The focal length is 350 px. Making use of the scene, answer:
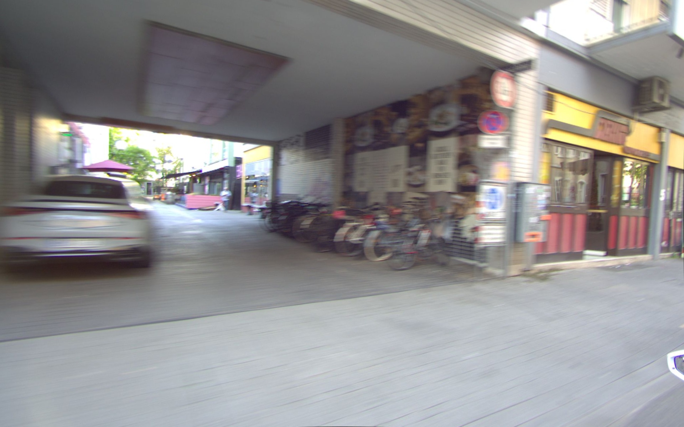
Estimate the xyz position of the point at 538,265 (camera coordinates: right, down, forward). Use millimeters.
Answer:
(3980, 970, 7217)

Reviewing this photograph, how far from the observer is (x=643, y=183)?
389 inches

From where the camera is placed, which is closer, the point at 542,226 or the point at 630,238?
the point at 542,226

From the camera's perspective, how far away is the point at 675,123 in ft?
34.1

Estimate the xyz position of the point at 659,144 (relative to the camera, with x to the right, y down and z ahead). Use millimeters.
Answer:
(8906, -1954, 9917)

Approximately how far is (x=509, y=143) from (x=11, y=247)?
24.4ft

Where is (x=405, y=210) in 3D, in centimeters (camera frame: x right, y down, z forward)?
(160, -13, 930)

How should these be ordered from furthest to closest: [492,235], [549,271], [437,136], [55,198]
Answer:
[437,136] > [549,271] > [492,235] > [55,198]

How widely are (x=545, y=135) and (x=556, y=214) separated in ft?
5.82

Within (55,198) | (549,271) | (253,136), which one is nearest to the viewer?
(55,198)

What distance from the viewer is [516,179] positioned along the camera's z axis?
6.60 metres

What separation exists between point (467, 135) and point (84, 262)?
23.4 ft

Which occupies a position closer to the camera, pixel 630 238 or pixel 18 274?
pixel 18 274

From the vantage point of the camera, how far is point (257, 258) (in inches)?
277

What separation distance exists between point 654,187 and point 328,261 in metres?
9.71

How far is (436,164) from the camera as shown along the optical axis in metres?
8.35

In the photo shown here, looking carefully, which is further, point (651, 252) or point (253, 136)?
point (253, 136)

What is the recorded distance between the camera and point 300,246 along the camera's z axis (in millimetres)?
8968

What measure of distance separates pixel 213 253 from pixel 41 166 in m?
7.04

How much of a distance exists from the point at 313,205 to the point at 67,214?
7705mm

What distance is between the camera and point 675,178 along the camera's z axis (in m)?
11.2

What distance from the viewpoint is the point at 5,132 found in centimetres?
776

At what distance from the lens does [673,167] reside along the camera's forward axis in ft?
35.8
